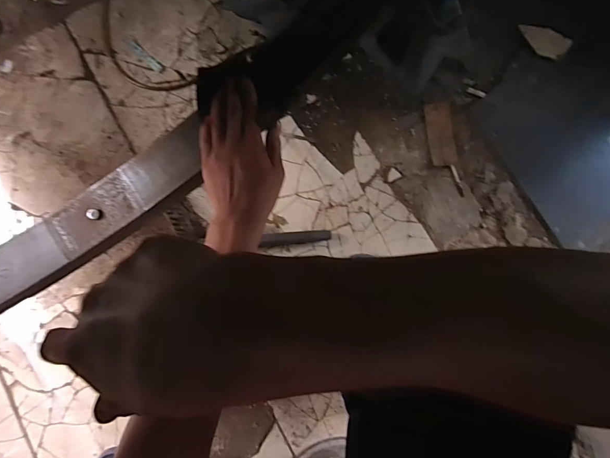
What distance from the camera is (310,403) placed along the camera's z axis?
2.037ft

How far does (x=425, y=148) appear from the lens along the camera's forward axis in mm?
672

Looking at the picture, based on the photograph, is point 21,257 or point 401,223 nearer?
point 21,257

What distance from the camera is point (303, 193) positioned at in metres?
0.674

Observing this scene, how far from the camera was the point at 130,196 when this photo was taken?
424 mm

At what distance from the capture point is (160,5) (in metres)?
0.682

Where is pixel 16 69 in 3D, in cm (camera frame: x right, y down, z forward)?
(-56.5, -31.2, 68.7)

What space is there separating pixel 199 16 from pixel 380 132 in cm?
41.4

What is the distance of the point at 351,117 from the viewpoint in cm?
69.4

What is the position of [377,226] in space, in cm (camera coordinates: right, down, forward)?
(13.2, -0.6, 66.1)

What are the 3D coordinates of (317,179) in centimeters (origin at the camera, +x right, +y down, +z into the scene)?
(2.3, -9.4, 67.8)

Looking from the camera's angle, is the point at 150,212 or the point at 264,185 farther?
the point at 150,212

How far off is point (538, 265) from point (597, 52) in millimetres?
646

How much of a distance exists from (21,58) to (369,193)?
0.728 meters

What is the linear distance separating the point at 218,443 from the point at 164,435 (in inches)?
17.34

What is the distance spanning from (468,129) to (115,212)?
0.611 m

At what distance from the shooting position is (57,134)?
67.6cm

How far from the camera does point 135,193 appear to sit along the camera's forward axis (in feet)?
1.390

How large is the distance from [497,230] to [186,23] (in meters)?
0.698

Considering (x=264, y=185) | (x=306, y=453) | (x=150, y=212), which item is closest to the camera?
(x=264, y=185)

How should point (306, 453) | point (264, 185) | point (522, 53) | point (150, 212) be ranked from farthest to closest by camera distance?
point (522, 53) → point (306, 453) → point (150, 212) → point (264, 185)

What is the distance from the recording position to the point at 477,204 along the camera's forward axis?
0.661m

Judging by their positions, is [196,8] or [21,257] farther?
[196,8]
